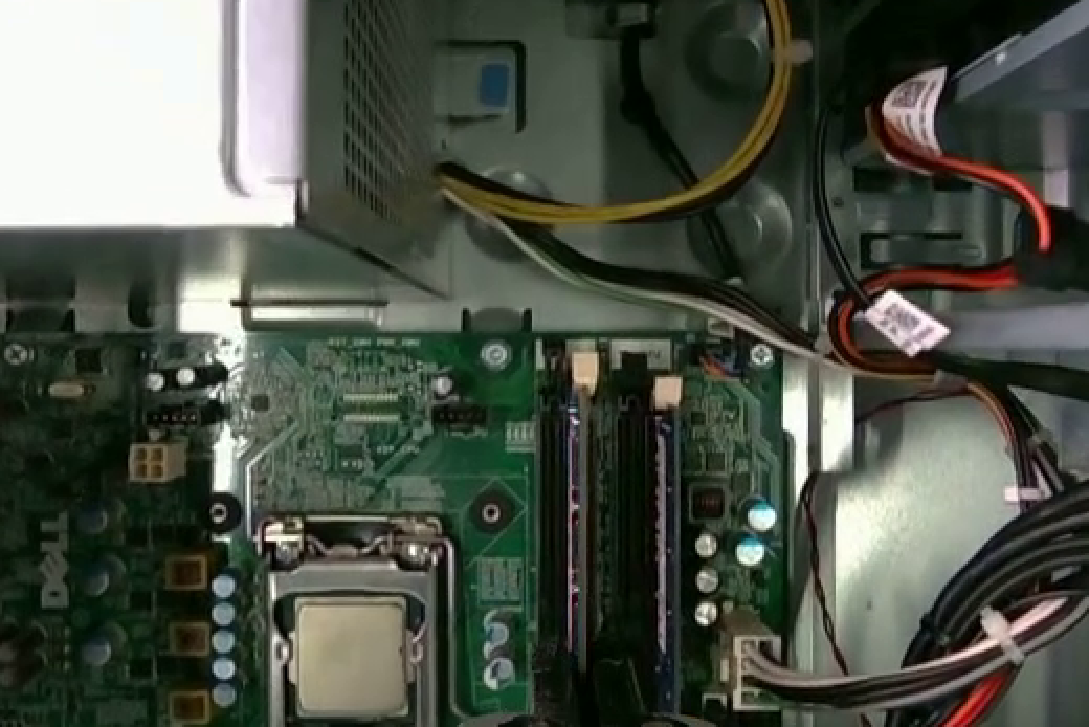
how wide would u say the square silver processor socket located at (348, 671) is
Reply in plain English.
Best guess: 3.1 centimetres.

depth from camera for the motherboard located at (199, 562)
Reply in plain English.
I'd say 22.0 centimetres.

